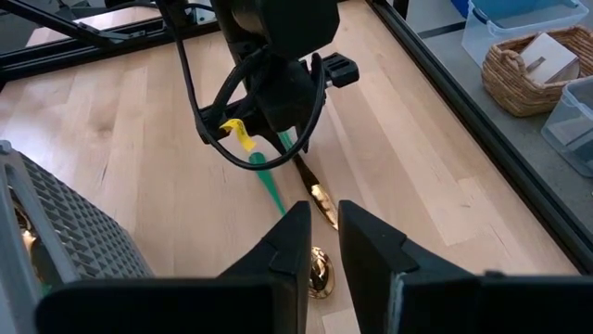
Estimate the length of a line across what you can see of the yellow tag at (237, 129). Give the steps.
Actual span ≈ 3.8 cm
Edge pixels: (227, 120), (255, 145)
Apparent span = √((255 - 227)² + (145 - 120)²) = 38 px
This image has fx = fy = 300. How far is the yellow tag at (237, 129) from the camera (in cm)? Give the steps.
Depth = focal length · actual span / apparent span = 300 · 3.8 / 38 = 30.0 cm
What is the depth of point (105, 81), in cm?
53.6
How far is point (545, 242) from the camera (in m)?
0.30
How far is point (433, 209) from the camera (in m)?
0.33
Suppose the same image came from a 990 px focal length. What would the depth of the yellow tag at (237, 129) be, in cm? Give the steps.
Depth = focal length · actual span / apparent span = 990 · 3.8 / 38 = 99.0 cm
